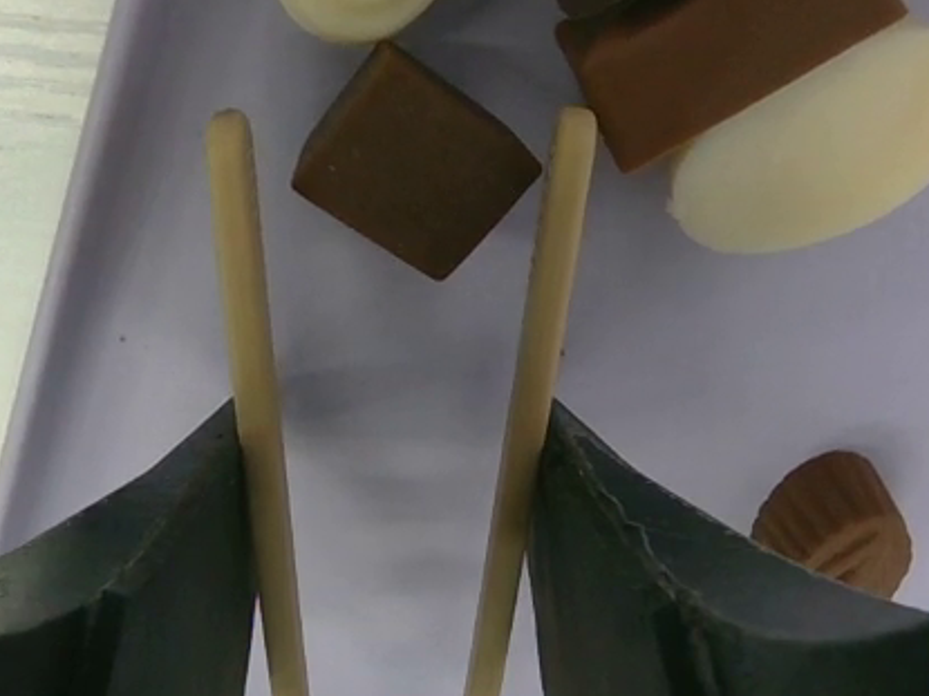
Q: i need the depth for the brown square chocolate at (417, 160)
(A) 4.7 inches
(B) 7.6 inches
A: A
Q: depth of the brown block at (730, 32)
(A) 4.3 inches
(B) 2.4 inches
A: A
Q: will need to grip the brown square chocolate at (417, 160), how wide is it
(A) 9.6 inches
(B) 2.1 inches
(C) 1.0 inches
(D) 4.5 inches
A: C
